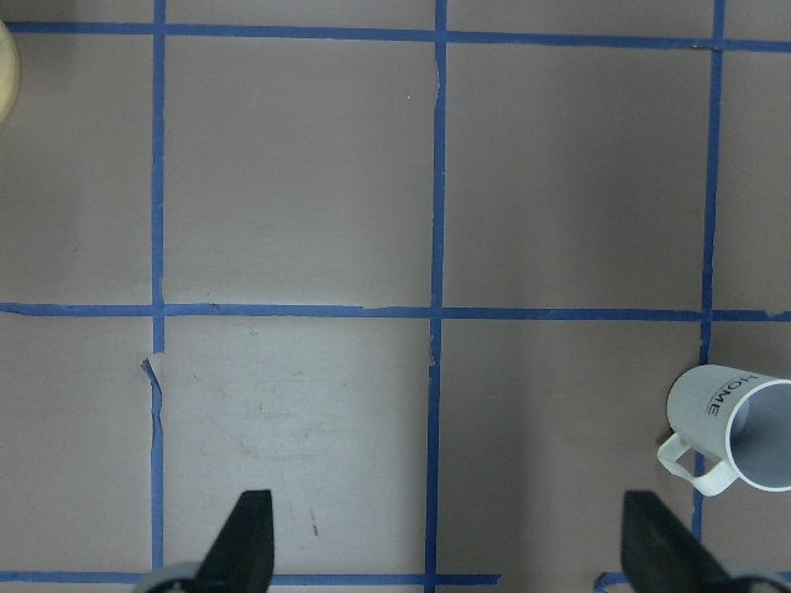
What is the distance that the fingertips are from the cup at pixel (729, 414)?
A: 34.5 centimetres
B: 17.8 centimetres
C: 129.6 centimetres
D: 66.9 centimetres
-> A
